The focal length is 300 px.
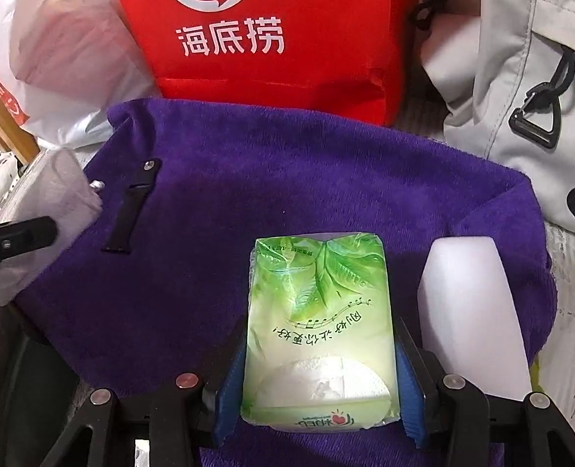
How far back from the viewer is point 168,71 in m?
0.231

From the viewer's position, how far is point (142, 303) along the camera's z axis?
0.177m

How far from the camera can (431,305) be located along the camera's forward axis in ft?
0.365

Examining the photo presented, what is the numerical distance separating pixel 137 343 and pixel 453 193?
0.716 ft

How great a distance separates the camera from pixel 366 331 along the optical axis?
96mm

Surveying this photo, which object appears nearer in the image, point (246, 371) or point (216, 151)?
point (246, 371)

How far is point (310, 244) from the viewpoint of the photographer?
0.120m

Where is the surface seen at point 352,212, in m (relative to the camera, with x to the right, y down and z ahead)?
(0.041, -0.013, 0.186)

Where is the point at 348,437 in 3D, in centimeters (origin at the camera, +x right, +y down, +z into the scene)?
(2.7, 9.7, 11.8)

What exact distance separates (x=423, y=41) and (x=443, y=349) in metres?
0.200

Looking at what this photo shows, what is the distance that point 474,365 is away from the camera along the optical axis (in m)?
0.078

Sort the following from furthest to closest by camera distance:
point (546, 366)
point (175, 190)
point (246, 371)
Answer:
point (175, 190), point (546, 366), point (246, 371)

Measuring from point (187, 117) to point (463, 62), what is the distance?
0.214 metres

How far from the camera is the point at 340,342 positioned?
9.5 cm

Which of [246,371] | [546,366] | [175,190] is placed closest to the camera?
[246,371]

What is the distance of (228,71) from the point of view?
0.667ft

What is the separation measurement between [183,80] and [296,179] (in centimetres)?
14.4

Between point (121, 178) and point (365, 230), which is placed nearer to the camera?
point (365, 230)

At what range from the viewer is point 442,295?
0.338ft

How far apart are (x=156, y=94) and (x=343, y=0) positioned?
0.760 feet

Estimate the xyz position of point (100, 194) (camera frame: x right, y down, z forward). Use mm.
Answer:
(-161, -35, 221)

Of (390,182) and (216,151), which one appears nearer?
(390,182)

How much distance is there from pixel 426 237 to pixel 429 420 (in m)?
0.126
